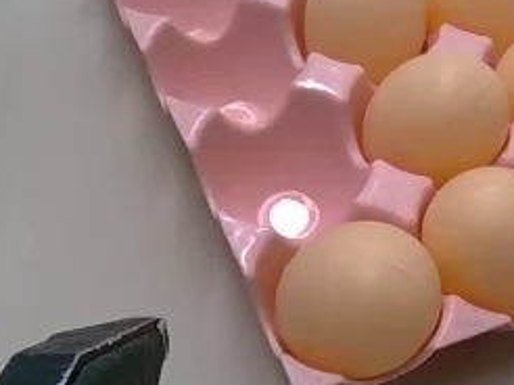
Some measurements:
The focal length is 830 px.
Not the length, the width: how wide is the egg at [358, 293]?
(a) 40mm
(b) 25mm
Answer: (a)
